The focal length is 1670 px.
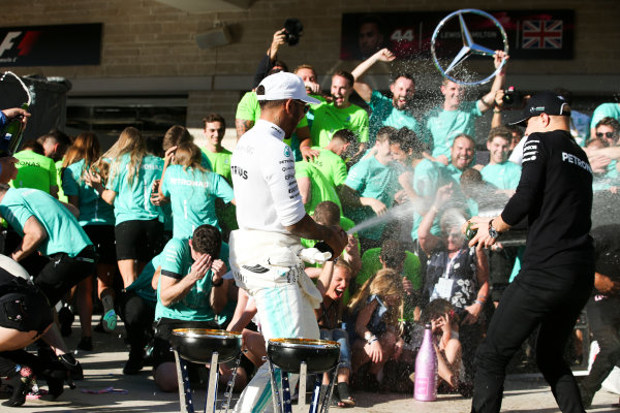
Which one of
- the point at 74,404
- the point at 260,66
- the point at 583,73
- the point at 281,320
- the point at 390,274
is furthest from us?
the point at 583,73

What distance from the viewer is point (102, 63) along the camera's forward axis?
84.9ft

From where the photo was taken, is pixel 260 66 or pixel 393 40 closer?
pixel 260 66

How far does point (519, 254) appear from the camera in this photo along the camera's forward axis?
1301 centimetres

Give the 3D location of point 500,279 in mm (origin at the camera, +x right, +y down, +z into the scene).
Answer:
(1466, 560, 12875)

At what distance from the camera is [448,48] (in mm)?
20828

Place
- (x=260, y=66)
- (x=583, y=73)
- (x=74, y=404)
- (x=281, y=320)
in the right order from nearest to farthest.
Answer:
(x=281, y=320) → (x=74, y=404) → (x=260, y=66) → (x=583, y=73)

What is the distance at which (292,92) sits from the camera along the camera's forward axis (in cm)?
718

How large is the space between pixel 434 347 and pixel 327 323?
0.79 meters

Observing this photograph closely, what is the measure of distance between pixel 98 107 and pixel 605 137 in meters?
13.8

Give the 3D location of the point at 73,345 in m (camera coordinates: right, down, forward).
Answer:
(-2.03, 1.19, 14.37)

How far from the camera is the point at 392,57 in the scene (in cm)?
1484

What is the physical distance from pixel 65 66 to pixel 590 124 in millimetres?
12842

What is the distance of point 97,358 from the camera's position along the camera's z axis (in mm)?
13305

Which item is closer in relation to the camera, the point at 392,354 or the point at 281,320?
the point at 281,320

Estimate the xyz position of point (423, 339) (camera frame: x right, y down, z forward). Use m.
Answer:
(0.79, 0.93, 11.73)

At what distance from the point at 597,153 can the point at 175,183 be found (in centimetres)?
340

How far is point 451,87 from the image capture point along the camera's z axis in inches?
566

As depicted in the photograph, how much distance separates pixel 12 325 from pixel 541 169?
3.21 metres

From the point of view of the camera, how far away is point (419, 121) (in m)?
14.2

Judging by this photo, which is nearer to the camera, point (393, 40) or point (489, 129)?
point (489, 129)

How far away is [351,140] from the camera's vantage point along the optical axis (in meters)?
14.1

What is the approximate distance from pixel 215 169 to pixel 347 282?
3.67 m
